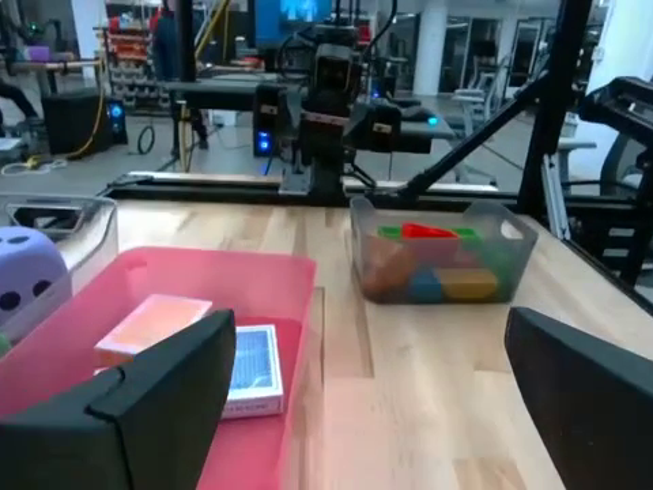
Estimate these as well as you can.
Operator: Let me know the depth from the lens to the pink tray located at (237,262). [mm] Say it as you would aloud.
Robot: four hundred twenty-nine millimetres
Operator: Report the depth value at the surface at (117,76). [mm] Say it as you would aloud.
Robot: four thousand eight hundred thirteen millimetres
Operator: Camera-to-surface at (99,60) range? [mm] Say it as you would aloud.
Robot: four thousand six hundred fifty-one millimetres
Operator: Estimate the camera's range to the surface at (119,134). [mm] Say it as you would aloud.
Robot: four thousand six hundred fifty-three millimetres
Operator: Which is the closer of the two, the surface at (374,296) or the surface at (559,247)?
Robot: the surface at (374,296)
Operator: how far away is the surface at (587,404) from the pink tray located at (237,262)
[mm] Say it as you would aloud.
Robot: three hundred seventy-six millimetres
